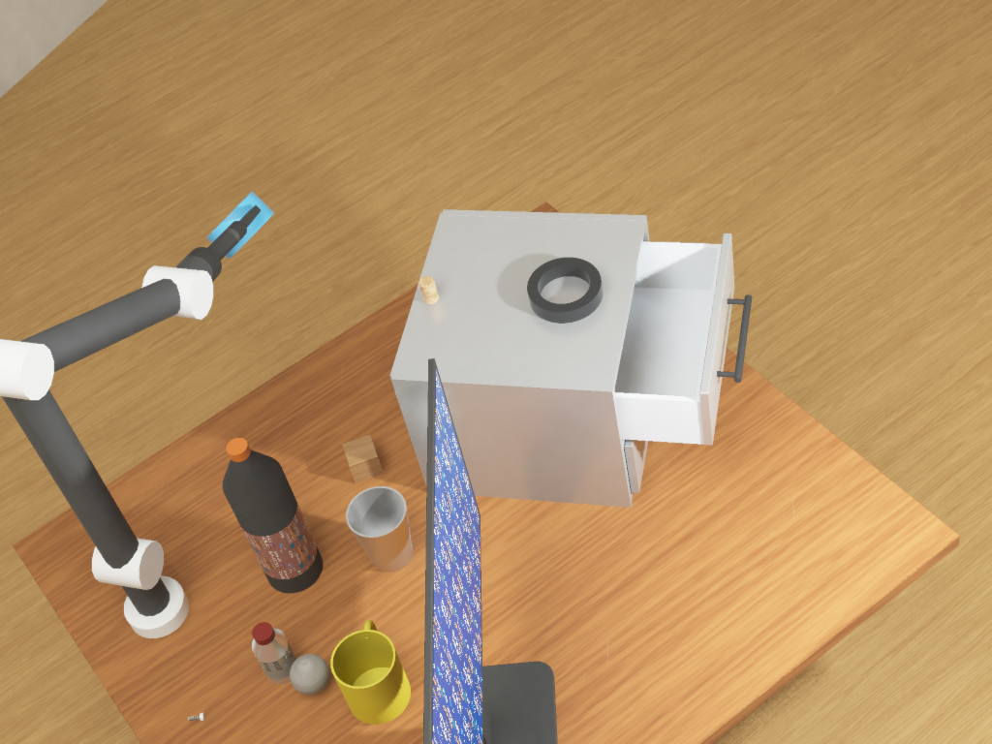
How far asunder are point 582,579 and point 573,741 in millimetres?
256

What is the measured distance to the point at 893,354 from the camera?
3450mm

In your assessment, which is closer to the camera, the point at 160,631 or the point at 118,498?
the point at 160,631

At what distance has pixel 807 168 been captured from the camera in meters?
3.870

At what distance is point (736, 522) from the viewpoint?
2.271 meters

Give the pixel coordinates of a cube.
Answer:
(362, 458)

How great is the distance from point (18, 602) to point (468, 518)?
170.7 centimetres

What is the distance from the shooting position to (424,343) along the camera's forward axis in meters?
2.219

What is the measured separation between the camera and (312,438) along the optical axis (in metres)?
2.503

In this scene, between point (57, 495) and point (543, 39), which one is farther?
point (543, 39)

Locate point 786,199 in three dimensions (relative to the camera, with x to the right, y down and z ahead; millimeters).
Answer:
(719, -429, 3813)

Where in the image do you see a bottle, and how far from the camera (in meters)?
[271, 518], 2.173 meters

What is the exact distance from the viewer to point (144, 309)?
209.7 centimetres

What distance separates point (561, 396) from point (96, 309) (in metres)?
0.639

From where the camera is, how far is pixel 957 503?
317.6 cm

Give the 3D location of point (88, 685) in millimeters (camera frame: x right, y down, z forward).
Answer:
(-855, 658, 3228)

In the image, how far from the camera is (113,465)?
11.827ft

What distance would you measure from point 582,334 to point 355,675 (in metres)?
0.583
